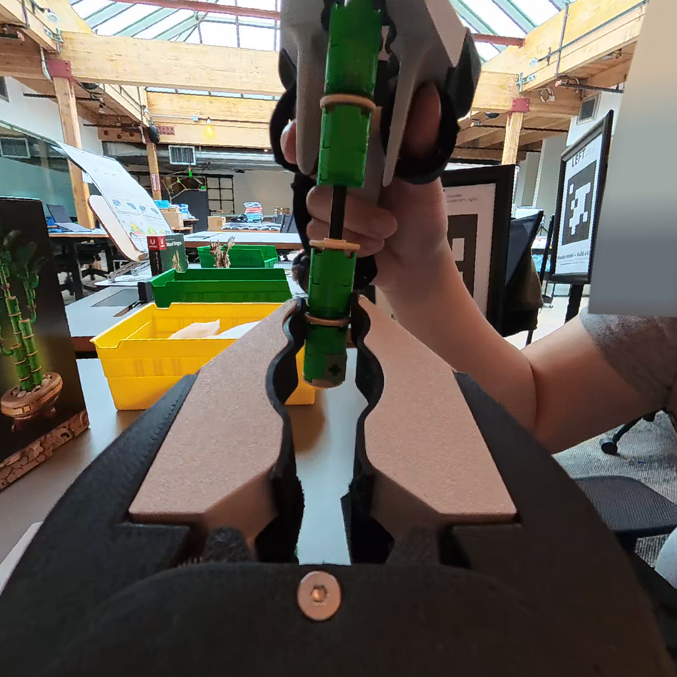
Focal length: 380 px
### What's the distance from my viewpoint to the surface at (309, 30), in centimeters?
roughly 12.2 centimeters

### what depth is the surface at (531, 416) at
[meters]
roughly 0.353 meters

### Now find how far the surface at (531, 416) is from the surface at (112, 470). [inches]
roughly 14.3 inches

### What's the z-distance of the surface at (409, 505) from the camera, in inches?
roughly 2.6 inches

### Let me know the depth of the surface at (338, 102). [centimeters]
roughly 10.9 centimeters

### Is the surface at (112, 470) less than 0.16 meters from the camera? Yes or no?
yes

